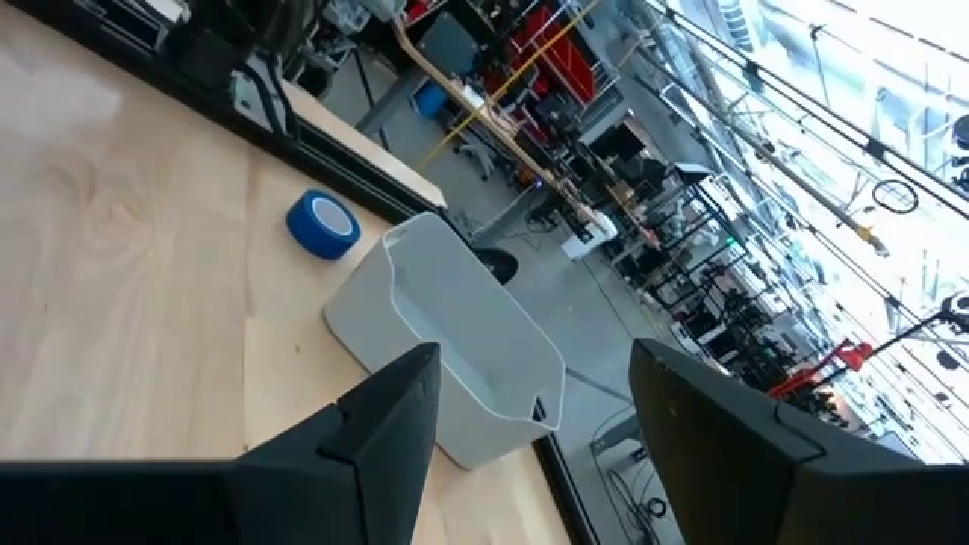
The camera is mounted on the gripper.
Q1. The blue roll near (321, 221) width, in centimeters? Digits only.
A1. 5.9

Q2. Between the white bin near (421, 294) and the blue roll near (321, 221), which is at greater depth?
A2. white bin

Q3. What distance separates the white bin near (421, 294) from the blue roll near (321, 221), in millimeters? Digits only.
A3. 121

